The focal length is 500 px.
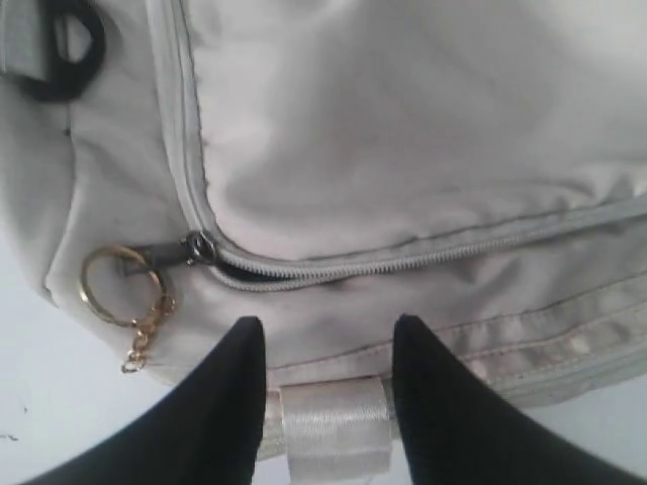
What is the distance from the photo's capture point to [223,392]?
8.3 centimetres

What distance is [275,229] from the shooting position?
182 mm

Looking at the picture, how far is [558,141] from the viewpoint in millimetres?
220

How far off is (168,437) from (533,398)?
16.7 centimetres

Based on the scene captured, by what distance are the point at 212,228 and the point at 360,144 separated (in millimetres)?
70

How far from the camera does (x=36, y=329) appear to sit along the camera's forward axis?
11.91 inches

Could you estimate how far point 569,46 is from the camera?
0.753ft

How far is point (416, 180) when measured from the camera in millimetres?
207

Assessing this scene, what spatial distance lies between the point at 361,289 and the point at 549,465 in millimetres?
128

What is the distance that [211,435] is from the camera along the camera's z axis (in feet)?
0.24

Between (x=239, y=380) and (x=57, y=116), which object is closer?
(x=239, y=380)

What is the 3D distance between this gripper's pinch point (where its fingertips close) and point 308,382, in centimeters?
6.4

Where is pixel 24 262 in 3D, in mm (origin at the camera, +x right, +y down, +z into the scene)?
(-94, 13, 159)

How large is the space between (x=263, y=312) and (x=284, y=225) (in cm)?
3.2

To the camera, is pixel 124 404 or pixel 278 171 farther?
pixel 124 404

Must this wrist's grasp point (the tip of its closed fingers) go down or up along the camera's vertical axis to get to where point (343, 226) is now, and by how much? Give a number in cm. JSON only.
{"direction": "up", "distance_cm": 2.9}

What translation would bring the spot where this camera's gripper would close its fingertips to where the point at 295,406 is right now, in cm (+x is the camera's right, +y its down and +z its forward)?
(-1.1, 3.3, 5.5)

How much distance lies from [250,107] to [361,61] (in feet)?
0.17

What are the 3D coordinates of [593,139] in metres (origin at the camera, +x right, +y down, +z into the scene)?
(0.120, -0.035, 0.222)

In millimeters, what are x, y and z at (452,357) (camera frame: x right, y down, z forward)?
(24, 26, 93)

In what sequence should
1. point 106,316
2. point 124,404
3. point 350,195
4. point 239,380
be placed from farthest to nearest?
point 124,404 > point 350,195 > point 106,316 > point 239,380

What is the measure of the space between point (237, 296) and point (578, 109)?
170 mm

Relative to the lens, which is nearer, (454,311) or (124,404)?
(454,311)

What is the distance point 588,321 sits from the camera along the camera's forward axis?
0.20m

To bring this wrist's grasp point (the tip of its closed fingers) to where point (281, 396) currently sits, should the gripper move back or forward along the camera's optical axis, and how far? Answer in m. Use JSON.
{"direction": "forward", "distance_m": 0.056}

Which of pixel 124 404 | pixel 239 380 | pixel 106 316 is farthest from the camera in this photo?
pixel 124 404

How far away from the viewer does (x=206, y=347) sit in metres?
0.17
